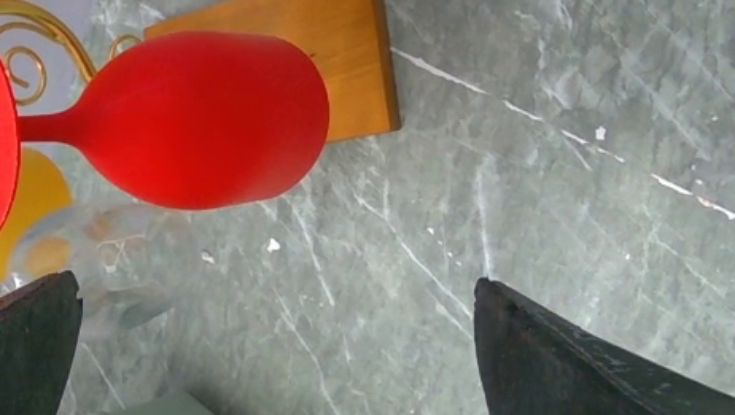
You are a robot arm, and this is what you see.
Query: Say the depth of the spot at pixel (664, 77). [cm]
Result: 41.3 centimetres.
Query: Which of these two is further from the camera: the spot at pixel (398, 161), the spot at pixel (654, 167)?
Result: The spot at pixel (398, 161).
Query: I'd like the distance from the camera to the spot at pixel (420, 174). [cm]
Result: 48.8 centimetres.
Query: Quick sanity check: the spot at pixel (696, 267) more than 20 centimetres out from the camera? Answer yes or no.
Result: Yes.
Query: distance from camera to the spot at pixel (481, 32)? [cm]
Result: 45.7 centimetres.
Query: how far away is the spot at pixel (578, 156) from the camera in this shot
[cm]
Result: 44.0 centimetres.
